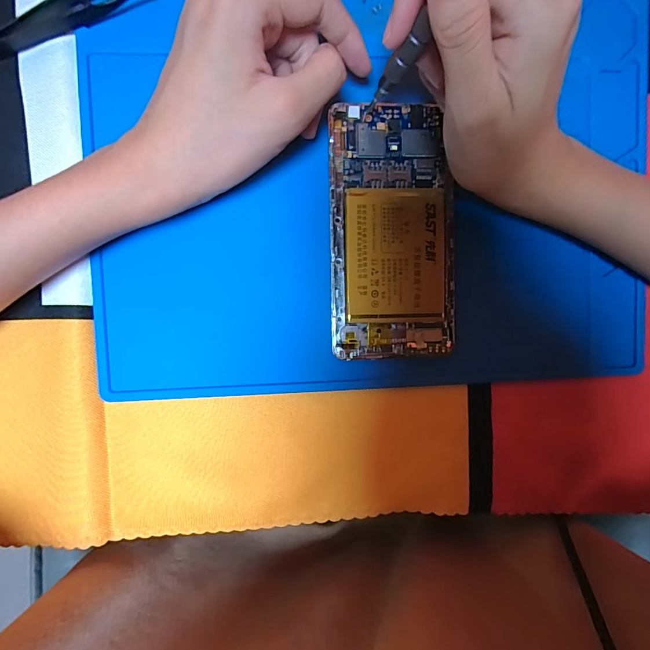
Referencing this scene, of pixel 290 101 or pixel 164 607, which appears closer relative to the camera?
pixel 290 101

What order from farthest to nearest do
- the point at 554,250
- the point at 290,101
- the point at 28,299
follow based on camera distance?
the point at 554,250
the point at 28,299
the point at 290,101

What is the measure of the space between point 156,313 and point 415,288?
148 millimetres

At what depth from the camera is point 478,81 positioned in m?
0.139

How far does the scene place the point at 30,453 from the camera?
0.211 m

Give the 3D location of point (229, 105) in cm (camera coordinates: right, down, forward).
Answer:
(-3.9, -9.0, 15.5)

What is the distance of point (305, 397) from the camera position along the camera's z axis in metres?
0.221

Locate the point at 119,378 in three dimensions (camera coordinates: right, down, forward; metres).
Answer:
(-0.116, 0.030, 0.211)

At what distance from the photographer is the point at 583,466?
23.6cm

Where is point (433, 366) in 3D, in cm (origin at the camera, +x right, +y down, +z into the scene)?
(6.3, 2.4, 22.0)

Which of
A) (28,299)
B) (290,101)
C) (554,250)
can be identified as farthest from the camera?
(554,250)

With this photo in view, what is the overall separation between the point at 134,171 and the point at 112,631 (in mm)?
233

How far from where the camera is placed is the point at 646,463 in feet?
0.769

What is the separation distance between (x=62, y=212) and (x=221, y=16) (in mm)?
101

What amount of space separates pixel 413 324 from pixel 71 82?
227mm

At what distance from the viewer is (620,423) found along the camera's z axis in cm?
23.7

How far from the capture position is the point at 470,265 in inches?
8.54

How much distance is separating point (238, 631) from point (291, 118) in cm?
27.5

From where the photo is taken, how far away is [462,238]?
215 mm

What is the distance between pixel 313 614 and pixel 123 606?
10.9cm

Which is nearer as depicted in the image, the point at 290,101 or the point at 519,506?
the point at 290,101

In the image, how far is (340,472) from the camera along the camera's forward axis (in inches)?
8.83

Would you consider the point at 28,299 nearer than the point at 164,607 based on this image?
Yes
